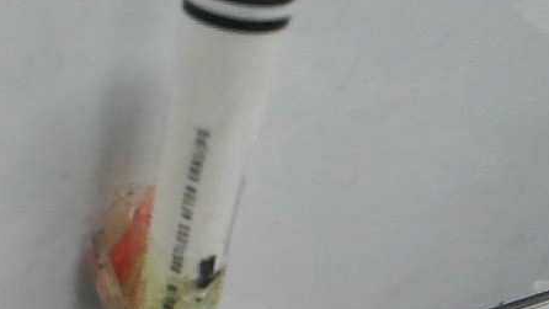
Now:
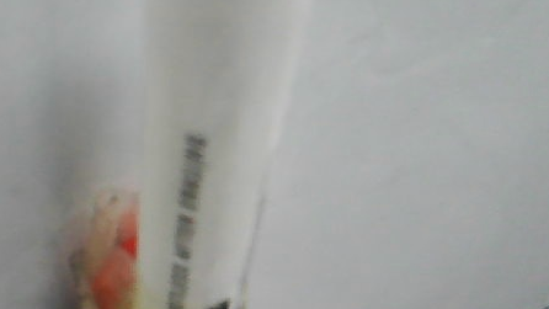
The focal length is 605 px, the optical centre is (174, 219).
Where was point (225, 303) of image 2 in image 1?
[213, 258]
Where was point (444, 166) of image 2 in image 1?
[395, 171]
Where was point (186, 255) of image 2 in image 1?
[189, 216]
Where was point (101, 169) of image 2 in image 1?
[125, 164]
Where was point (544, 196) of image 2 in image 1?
[486, 200]
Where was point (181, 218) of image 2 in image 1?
[188, 188]
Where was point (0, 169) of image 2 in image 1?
[53, 162]
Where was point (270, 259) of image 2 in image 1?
[254, 244]
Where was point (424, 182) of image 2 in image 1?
[379, 184]
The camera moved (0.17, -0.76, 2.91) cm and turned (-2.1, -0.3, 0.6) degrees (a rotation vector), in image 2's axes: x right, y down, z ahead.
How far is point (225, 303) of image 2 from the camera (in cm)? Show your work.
Match in image 1: (213, 258)
Lens distortion: small
With the camera's turn undone = (213, 258) rotated by (2.1, 0.3, -0.6) degrees = (216, 235)
Disparity in y = 235 - 303 = -68 px
Pixels from centre = 235 - 219 = 16 px
Depth = (focal length * move down - pixels from centre * move ahead) / disparity = (605 * (-0.76) - 16 * 2.91) / (-68) = (-459.8 - 46.56) / (-68) = -506.36 / (-68) = 7.4 cm
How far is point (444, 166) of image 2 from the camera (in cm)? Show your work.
Match in image 1: (395, 171)
Lens distortion: small
With the camera's turn undone = (395, 171) rotated by (2.1, 0.3, -0.6) degrees = (399, 146)
Disparity in x = 399 - 444 = -45 px
Pixels from centre = 399 - 174 = 225 px
Depth = (focal length * move right - pixels from centre * move ahead) / disparity = (605 * 0.17 - 225 * 2.91) / (-45) = (102.85 - 654.75) / (-45) = -551.9 / (-45) = 12.3 cm
